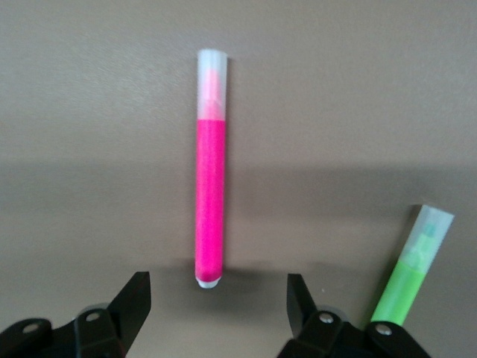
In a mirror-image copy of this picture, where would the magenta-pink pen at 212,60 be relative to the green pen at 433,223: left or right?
right
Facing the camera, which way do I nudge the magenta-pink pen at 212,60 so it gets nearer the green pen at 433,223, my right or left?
left
